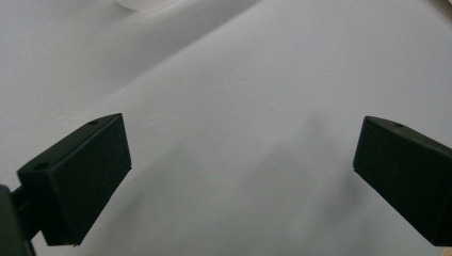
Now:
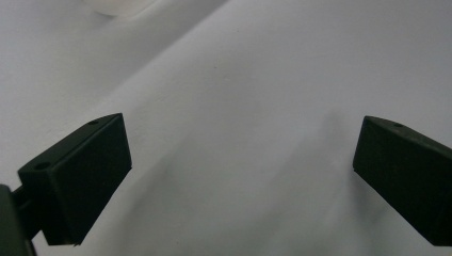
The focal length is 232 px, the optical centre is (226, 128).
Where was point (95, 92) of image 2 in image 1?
[111, 80]
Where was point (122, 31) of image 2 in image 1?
[141, 25]
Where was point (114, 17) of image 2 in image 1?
[134, 11]
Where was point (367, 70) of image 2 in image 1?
[367, 88]
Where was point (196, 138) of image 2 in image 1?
[211, 133]
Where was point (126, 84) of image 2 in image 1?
[143, 76]
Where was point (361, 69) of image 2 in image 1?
[362, 86]
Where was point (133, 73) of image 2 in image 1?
[151, 66]
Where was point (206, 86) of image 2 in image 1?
[222, 87]
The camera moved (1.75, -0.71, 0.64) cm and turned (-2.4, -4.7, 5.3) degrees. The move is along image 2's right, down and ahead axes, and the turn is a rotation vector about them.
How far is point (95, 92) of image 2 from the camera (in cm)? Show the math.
Match in image 1: (111, 80)
Lens distortion: small
Corrected for the turn = (111, 80) rotated by (2.4, 4.7, -5.3) degrees = (129, 81)
Parallax in x = 129 - 95 = 34 px
Pixels from centre = 129 - 226 = -97 px
Depth = (focal length * move right - pixels from centre * move ahead) / parallax = (232 * 1.75 - (-97) * 0.64) / 34 = (406 - (-62.08)) / 34 = 468.08 / 34 = 13.8 cm
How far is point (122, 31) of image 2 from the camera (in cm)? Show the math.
Match in image 1: (141, 25)
Lens distortion: small
Corrected for the turn = (141, 25) rotated by (2.4, 4.7, -5.3) degrees = (151, 24)
Parallax in x = 151 - 122 = 29 px
Pixels from centre = 151 - 226 = -75 px
Depth = (focal length * move right - pixels from centre * move ahead) / parallax = (232 * 1.75 - (-75) * 0.64) / 29 = (406 - (-48)) / 29 = 454 / 29 = 15.7 cm
